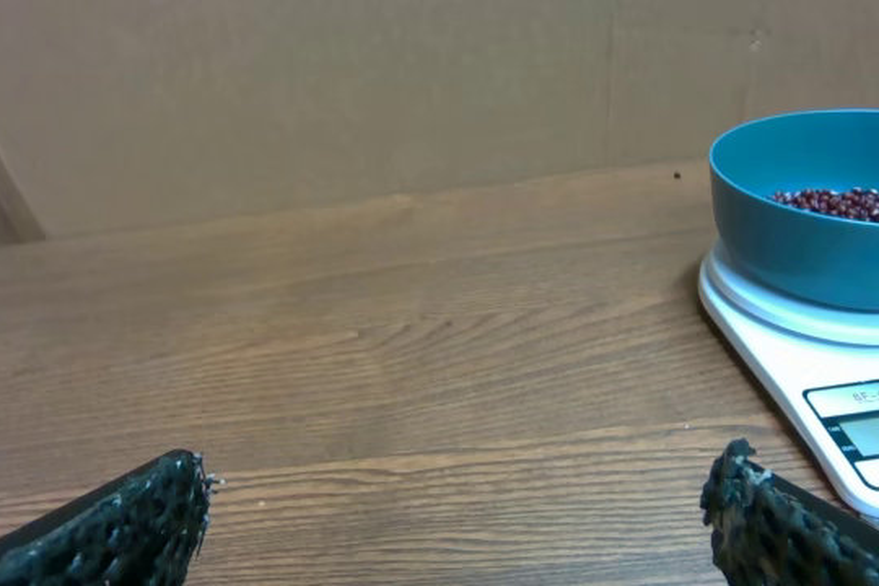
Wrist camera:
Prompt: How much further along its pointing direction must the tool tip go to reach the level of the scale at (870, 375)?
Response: 15 cm

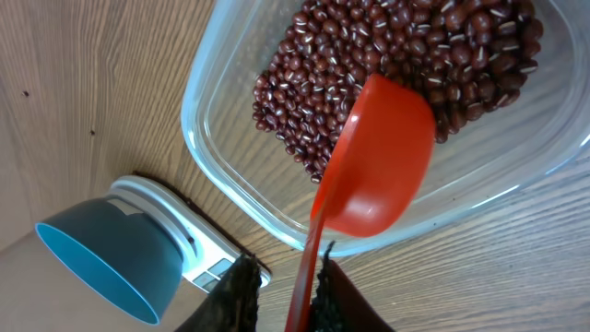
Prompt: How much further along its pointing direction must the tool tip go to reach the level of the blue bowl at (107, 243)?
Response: 15 cm

